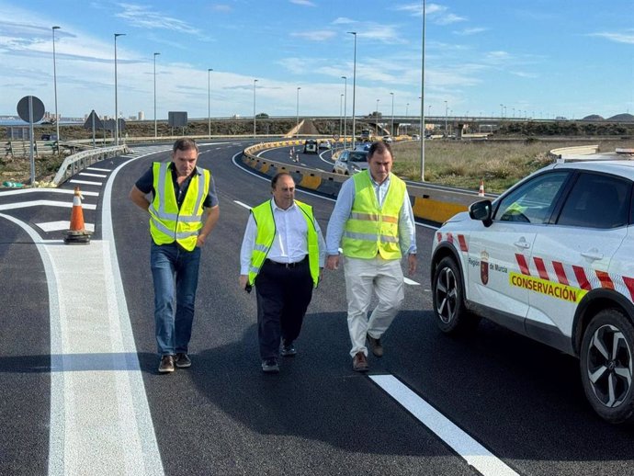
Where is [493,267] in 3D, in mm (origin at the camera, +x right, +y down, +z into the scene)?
(1405, 237, 6180)

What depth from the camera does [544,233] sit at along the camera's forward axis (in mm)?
5508

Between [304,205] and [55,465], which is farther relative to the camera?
[304,205]

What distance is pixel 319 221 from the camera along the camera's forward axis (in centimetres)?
1720

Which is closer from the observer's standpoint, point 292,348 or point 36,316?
point 292,348

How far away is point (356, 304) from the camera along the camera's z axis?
6.08m

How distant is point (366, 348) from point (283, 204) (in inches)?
50.9

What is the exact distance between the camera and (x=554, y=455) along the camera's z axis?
4.36 meters

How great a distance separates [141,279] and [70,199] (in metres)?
11.2

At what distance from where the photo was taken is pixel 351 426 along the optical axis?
4.79 metres

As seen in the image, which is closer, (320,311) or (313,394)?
(313,394)

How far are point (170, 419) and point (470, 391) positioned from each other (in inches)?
82.5

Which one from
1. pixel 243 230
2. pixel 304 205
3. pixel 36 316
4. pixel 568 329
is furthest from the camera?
pixel 243 230

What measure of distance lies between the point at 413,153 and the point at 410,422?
6387cm

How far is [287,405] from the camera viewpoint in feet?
17.0

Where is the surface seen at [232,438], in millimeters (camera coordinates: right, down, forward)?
(-501, 1183, 4582)

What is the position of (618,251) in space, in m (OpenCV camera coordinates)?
(1.80, 0.08, 4.65)

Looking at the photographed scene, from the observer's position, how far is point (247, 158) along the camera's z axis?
1793 inches

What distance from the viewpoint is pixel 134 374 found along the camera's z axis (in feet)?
19.2

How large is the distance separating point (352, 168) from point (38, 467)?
95.8 ft

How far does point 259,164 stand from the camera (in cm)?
3978

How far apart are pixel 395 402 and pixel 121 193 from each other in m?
18.8

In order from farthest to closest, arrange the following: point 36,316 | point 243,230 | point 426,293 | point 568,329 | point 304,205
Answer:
point 243,230 > point 426,293 > point 36,316 > point 304,205 > point 568,329
